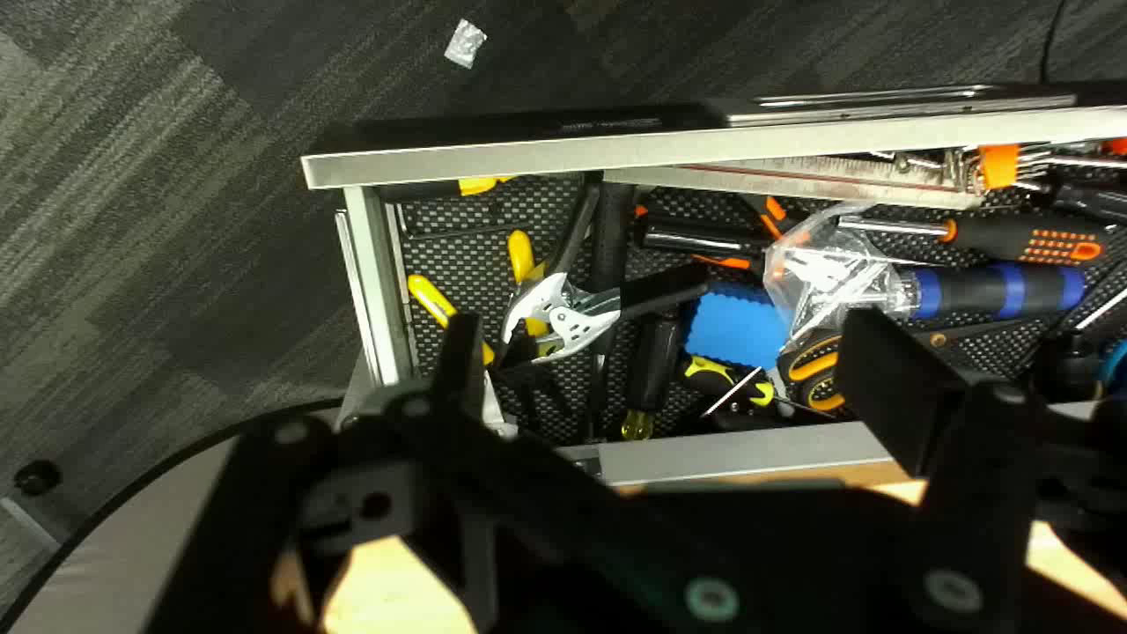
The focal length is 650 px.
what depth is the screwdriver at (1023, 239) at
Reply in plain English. The camera is separated from the screwdriver at (1023, 239) by 450mm.
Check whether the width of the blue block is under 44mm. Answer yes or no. No.
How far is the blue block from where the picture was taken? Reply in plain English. The camera is separated from the blue block by 441mm.
